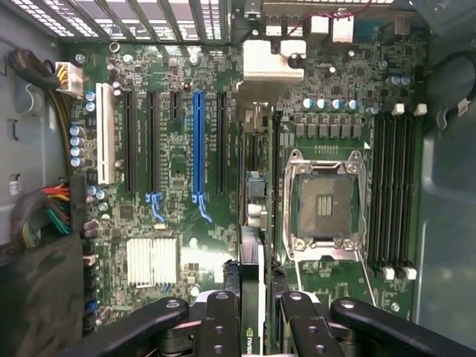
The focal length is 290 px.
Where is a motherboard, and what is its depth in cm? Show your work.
Location: (161, 163)
Opposite edges: (85, 175), (418, 171)
Span in pixels = √((418 − 85)² + (175 − 171)²) = 333 px
Actual span ≈ 30.5 cm
Depth = focal length × actual span / span in pixels = 290 × 30.5 / 333 = 26.6 cm
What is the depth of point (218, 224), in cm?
27.0
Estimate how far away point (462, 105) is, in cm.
22.6
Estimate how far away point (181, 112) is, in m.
0.26
